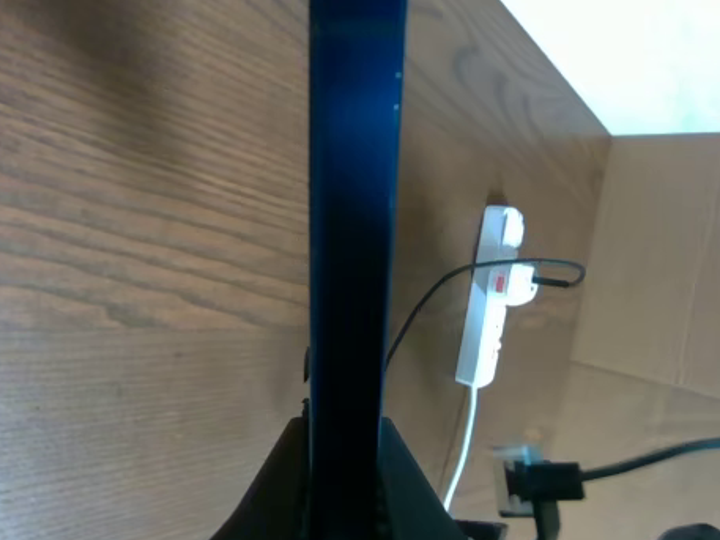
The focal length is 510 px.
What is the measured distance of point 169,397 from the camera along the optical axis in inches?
11.97

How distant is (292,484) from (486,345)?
537 mm

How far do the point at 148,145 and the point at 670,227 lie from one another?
0.859 meters

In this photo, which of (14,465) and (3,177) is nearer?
(3,177)

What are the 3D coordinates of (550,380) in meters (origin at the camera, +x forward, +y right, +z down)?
(0.873, 0.321, 0.186)

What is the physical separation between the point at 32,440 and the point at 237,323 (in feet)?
0.424

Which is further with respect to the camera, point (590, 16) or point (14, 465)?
point (590, 16)

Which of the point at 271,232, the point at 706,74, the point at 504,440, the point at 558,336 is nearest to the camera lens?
the point at 271,232

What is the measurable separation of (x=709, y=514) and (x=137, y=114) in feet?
3.098

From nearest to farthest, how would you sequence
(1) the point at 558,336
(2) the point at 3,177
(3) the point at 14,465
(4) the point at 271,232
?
(2) the point at 3,177, (3) the point at 14,465, (4) the point at 271,232, (1) the point at 558,336

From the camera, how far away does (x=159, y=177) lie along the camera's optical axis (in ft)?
0.911

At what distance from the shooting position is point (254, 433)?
363mm

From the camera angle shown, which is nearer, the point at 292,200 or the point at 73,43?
the point at 73,43

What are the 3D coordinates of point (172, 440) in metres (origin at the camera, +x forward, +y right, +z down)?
(0.310, -0.115, 0.104)

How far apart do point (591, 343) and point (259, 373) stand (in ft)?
2.451

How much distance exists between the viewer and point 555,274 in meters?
0.811

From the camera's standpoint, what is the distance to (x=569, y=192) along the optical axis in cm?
79.9

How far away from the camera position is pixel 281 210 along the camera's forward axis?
0.349 metres

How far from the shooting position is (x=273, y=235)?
348 mm

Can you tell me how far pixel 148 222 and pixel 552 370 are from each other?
0.765 metres

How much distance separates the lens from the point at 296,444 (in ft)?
0.261

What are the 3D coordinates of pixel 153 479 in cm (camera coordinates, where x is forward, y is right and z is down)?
(30.4, -12.5, 12.6)

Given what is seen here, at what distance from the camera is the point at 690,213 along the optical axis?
0.841 metres
